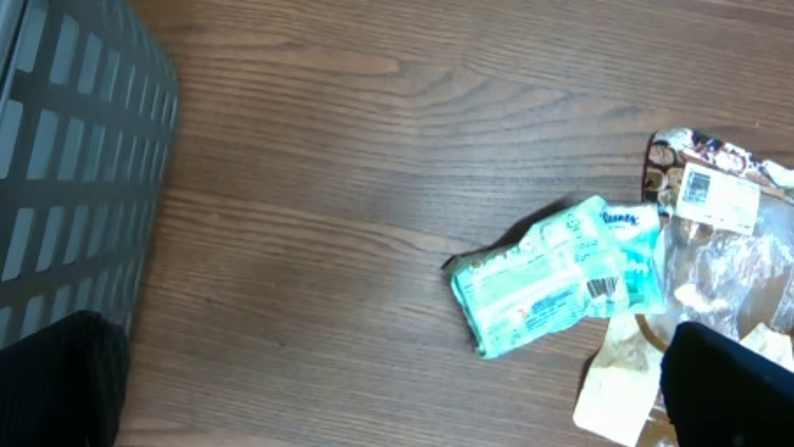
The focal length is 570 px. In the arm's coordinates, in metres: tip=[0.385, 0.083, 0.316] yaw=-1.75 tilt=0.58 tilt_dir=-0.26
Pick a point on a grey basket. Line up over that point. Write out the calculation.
Grey basket: at (4, 79)
Going straight down, the gripper lands at: (366, 244)
Gap right in the image ≈ -0.103 m
Gap up in the image ≈ 0.058 m
Image right, in the arm's axes = (cos(yaw), sin(yaw)) = (cos(-1.75), sin(-1.75)) = (-0.178, -0.984)
Image up, in the arm's axes = (-sin(yaw), cos(yaw)) = (0.984, -0.178)
Move = gap right × image right + gap up × image up = -0.103 × (-0.178, -0.984) + 0.058 × (0.984, -0.178) = (0.075, 0.091) m
New position = tip + move = (0.385, 0.083) + (0.075, 0.091) = (0.460, 0.174) m
Length of the move = √(0.075² + 0.091²) = 0.118 m
Lined up to begin with (within 0.02 m)? 0.118 ≥ 0.02, so no
